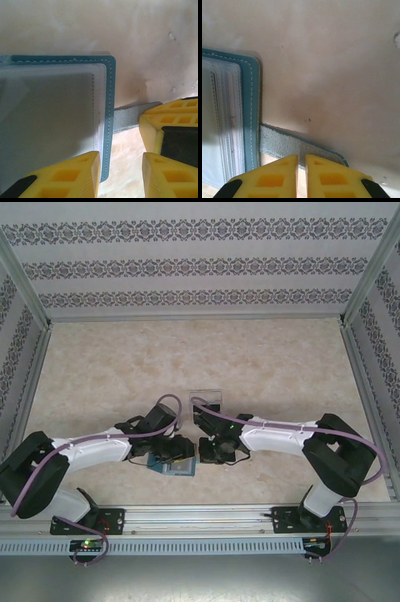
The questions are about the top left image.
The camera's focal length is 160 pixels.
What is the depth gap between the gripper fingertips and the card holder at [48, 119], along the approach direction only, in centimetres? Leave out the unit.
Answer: 0.6
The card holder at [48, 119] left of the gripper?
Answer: yes
